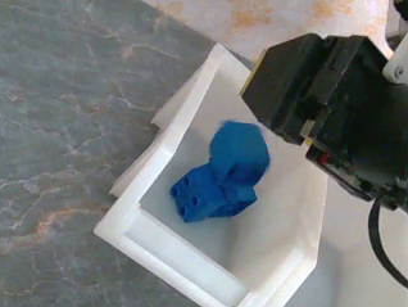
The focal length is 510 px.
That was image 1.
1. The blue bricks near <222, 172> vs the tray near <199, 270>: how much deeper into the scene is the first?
Roughly 5.9 cm.
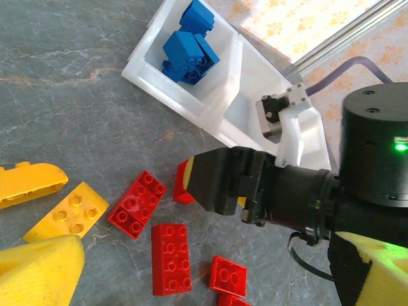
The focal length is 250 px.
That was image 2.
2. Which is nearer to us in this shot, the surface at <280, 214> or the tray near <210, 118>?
The surface at <280, 214> is the nearer one.
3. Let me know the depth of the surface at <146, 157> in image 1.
About 31.5 cm from the camera.
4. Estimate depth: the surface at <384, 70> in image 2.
67.4 cm from the camera.
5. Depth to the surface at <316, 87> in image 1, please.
Looks like 27.7 cm.
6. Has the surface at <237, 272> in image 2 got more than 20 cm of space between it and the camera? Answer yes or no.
Yes
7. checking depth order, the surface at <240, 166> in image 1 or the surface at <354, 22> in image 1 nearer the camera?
the surface at <240, 166> in image 1
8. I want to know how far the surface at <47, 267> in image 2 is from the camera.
Roughly 7.8 cm.
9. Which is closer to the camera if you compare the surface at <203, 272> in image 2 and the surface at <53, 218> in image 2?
The surface at <53, 218> in image 2 is nearer.
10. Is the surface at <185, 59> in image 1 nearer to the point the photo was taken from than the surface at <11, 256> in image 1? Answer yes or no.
No
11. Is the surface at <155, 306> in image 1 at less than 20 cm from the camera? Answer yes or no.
No
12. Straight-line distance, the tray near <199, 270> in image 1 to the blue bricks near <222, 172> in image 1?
About 8.6 cm.
